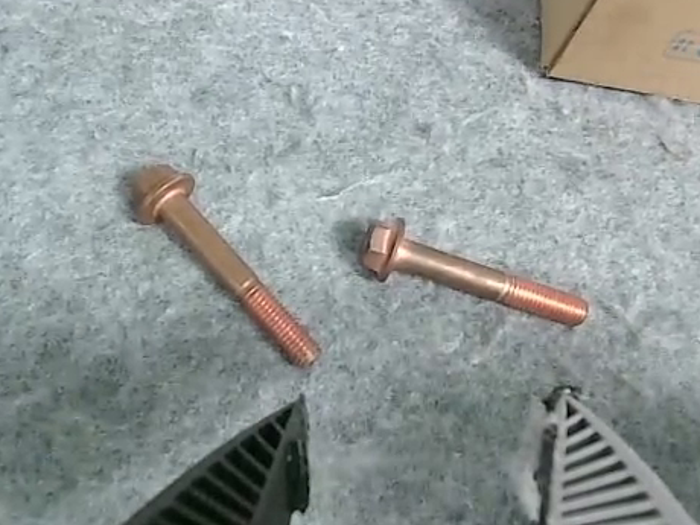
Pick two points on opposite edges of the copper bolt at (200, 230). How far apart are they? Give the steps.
Physical size: about 6.9 cm
Endpoints: (138, 173), (302, 325)
Size in the image = sqrt((302 - 138)^2 + (325 - 173)^2) = 224 px
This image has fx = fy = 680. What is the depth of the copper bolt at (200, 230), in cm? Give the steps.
Distance = focal length * physical size / size in the image = 680 * 6.9 / 224 = 20.9 cm
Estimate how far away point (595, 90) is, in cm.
26.3
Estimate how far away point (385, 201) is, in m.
0.23
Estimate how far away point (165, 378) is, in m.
0.20
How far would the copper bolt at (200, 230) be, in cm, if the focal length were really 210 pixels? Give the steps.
Distance = focal length * physical size / size in the image = 210 * 6.9 / 224 = 6.5 cm
